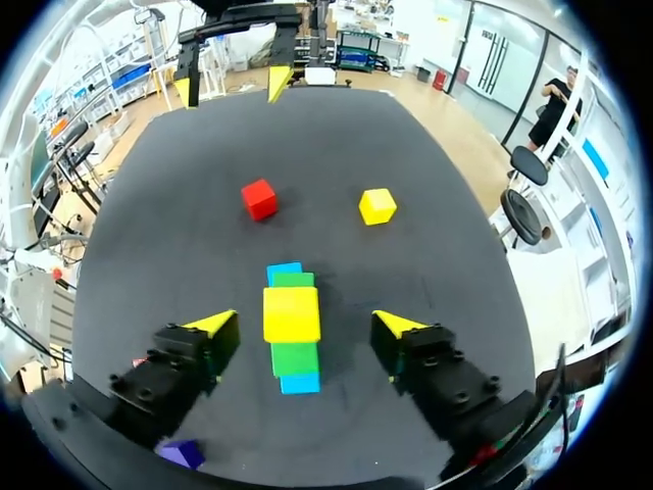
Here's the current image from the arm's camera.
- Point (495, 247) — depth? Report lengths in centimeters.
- 24.7 cm.
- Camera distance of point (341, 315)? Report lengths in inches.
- 7.8 in.
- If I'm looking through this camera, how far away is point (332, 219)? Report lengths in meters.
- 0.254 m.
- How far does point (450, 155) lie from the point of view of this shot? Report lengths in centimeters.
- 165.5 cm.
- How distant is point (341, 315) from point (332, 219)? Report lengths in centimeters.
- 11.2 cm.
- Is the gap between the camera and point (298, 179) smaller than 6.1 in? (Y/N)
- N.
